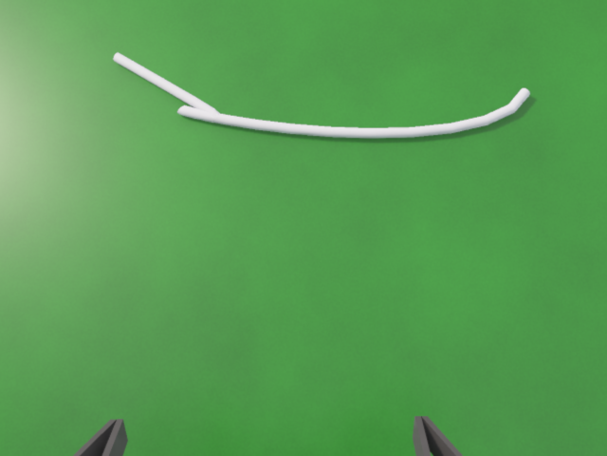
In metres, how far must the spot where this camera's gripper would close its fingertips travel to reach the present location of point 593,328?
0.110

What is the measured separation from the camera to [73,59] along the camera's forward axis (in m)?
0.204

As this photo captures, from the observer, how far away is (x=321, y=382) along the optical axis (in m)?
0.175

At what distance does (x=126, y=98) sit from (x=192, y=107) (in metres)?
0.025

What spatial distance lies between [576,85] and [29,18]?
202 mm

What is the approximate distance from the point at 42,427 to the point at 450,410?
12.8cm

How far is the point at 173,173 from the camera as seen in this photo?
19.3 cm

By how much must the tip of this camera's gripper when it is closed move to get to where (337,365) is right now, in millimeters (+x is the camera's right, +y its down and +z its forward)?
(19, -6, 40)

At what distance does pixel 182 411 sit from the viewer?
0.571 ft

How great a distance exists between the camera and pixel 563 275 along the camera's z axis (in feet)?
0.594

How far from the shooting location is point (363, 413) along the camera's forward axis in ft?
0.567

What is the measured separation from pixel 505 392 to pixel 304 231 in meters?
0.082

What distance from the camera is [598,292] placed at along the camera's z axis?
0.589 ft

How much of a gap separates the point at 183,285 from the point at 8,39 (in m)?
0.115

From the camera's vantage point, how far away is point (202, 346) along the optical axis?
17.9cm

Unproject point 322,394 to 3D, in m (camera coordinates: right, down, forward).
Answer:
(0.006, 0.052, 0.174)

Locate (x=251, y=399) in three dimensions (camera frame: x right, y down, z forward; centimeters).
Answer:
(-1.6, 5.4, 17.4)

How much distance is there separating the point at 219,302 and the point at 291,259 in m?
0.027

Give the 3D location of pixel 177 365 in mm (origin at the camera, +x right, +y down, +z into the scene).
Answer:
(-40, 44, 177)

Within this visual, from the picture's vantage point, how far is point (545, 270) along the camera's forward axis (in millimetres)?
182
